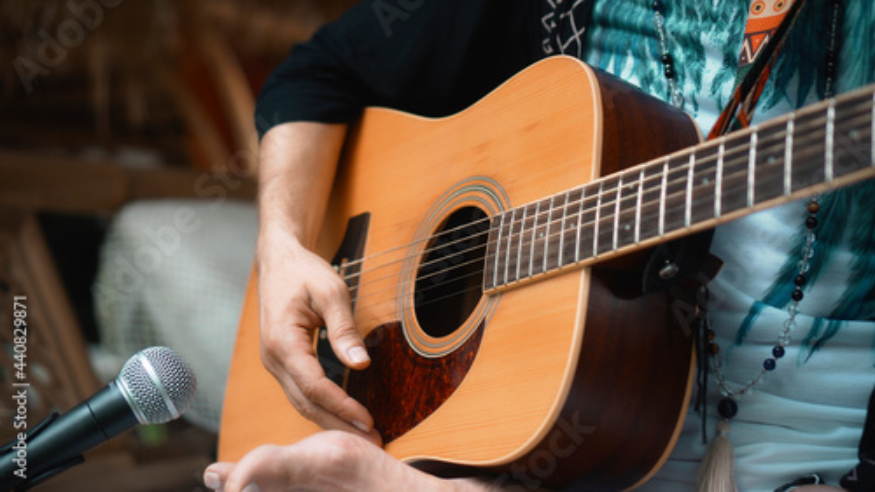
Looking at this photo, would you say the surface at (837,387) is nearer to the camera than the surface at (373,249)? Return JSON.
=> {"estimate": true}
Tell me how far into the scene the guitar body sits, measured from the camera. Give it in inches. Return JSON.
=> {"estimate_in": 29.7}
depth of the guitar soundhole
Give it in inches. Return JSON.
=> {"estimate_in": 33.8}
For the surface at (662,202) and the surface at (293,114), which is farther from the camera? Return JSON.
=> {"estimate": "surface at (293,114)"}
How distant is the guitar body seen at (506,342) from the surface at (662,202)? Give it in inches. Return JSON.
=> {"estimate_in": 5.7}
